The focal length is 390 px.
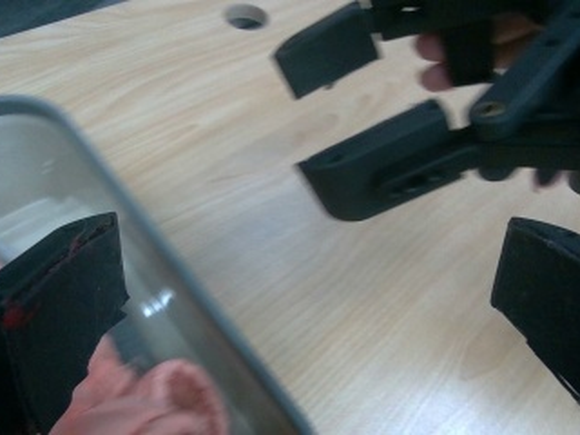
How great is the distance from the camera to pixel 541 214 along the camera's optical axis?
355mm

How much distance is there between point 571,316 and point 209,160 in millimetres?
286

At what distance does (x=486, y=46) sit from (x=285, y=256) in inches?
7.26

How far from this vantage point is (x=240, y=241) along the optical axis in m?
0.290

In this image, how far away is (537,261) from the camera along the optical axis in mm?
79

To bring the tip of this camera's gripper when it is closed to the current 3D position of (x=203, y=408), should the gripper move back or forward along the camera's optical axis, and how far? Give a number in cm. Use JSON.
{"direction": "forward", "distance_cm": 5.0}

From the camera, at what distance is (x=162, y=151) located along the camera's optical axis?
321mm

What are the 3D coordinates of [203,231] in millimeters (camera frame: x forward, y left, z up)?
(289, 64, -10)

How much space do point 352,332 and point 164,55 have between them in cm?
31.3

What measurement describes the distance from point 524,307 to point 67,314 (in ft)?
0.292

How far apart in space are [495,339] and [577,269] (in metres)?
0.248

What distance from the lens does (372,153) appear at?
0.099 meters

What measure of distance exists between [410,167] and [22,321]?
0.088m

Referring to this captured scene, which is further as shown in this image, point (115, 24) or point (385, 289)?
point (115, 24)

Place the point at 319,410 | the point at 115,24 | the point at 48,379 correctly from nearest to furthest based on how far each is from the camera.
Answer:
1. the point at 48,379
2. the point at 319,410
3. the point at 115,24

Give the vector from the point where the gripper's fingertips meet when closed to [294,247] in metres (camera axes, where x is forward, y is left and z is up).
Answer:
(0.182, 0.001, -0.015)

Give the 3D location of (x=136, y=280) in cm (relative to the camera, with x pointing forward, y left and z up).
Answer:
(25.7, 10.2, -4.2)

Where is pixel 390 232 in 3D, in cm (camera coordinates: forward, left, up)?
(31.8, -8.0, -1.2)

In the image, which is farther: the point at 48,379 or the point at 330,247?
the point at 330,247

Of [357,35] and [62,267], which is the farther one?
[357,35]

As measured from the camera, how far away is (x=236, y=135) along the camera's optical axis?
1.130 feet

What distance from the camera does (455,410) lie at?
10.01 inches

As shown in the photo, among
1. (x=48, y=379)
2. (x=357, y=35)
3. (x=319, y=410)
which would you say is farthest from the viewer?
(x=319, y=410)

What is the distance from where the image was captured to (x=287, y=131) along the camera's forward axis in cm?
35.6

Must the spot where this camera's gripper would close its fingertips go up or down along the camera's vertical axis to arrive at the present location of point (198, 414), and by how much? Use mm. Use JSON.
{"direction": "down", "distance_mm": 75}

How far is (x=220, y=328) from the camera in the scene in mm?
171

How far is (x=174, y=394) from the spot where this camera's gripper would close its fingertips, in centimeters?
9.7
